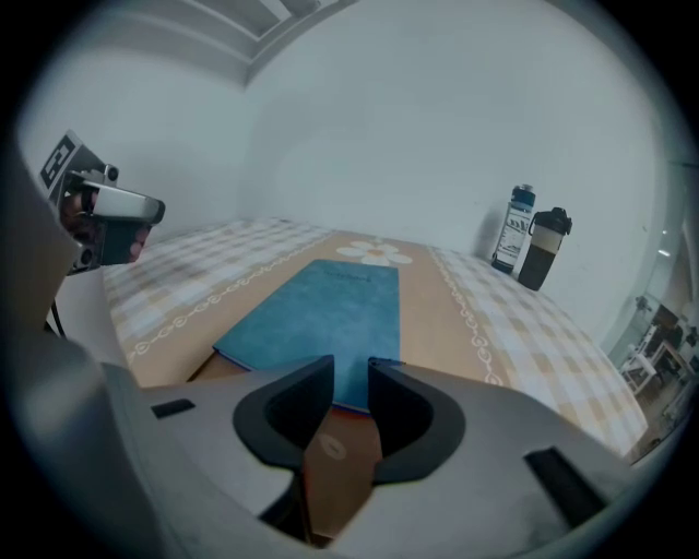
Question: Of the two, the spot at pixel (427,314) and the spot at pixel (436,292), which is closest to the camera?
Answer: the spot at pixel (427,314)

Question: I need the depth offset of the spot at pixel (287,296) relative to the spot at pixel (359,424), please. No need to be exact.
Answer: 103 mm

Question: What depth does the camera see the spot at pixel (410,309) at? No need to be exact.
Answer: 202 mm

